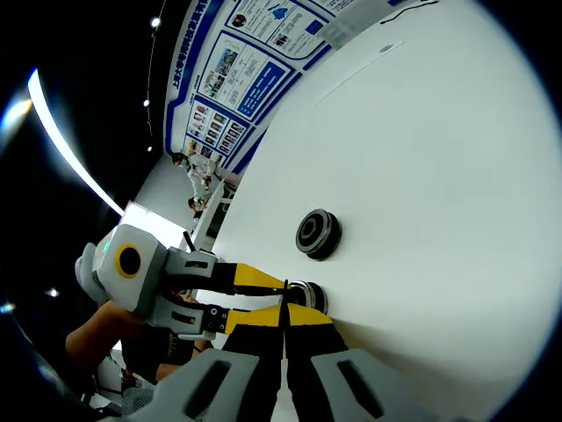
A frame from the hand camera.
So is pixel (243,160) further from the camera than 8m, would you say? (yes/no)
no

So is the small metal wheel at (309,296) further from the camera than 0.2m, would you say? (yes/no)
no

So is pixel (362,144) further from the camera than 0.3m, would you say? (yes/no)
no

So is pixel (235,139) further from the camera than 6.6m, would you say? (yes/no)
no

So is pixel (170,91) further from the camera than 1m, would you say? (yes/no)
yes

